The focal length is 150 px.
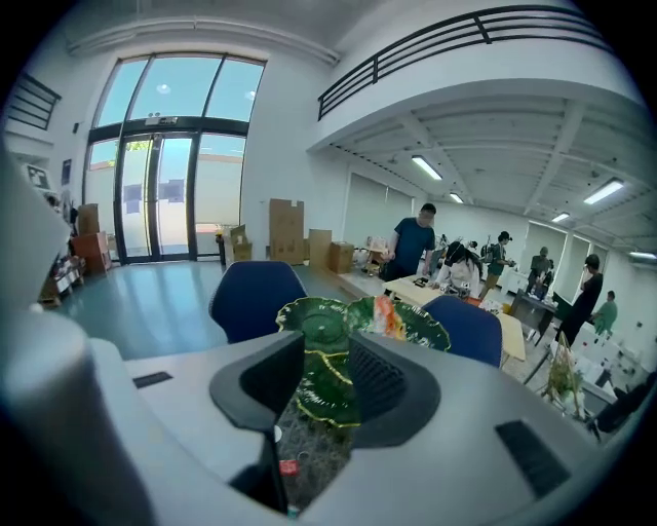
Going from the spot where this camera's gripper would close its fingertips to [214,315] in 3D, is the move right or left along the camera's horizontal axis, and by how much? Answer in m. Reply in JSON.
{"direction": "left", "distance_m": 0.471}

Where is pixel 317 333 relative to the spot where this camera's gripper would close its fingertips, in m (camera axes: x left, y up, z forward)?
(0.012, -0.108, 0.210)

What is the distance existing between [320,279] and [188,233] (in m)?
2.736

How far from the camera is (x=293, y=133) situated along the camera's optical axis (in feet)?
8.526

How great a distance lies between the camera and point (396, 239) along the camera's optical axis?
2030 millimetres

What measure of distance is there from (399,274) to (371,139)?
252.4cm

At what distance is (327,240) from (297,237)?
91.3 cm

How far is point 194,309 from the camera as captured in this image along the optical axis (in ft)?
4.570

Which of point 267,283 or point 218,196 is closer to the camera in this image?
point 267,283

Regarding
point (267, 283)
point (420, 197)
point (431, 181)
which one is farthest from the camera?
point (420, 197)

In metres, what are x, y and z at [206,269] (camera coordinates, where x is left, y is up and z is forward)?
(2.114, -0.191, 2.347)

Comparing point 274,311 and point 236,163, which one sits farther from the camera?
point 236,163

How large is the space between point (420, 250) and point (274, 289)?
1.952 m

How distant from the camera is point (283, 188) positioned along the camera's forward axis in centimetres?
291.9

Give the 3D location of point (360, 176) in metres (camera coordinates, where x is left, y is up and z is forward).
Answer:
(-0.910, 2.190, 3.775)

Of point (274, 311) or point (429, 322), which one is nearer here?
point (429, 322)

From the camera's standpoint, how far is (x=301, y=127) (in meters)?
2.621

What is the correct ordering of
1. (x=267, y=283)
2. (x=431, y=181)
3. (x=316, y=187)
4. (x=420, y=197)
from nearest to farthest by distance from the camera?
(x=267, y=283), (x=316, y=187), (x=431, y=181), (x=420, y=197)

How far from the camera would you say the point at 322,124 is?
7.440 ft

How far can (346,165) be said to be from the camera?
3.443 metres

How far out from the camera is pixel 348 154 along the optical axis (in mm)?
3357

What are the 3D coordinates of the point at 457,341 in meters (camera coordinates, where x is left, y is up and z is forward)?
(-0.494, -0.313, 0.441)

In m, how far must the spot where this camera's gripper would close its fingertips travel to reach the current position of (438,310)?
0.659

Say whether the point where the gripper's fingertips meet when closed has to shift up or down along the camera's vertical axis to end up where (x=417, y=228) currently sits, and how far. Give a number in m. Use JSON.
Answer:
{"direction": "up", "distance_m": 0.449}

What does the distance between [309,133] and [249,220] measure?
2.206m

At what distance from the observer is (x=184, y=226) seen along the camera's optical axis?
92.46 inches

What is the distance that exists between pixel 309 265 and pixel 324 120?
2.945m
